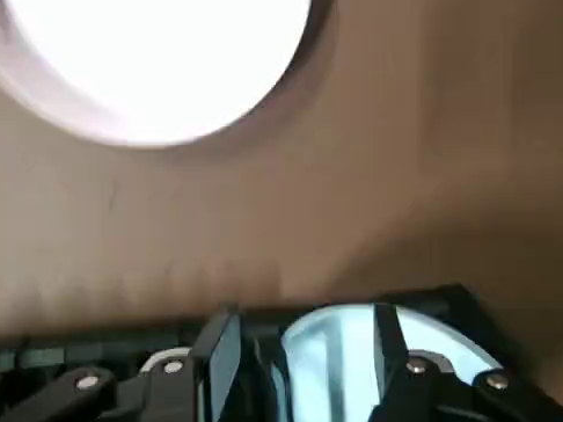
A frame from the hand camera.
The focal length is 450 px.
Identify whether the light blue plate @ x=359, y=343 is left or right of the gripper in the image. right
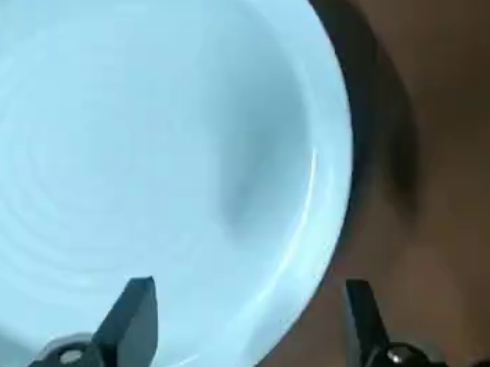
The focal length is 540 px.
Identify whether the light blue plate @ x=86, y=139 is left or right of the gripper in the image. left
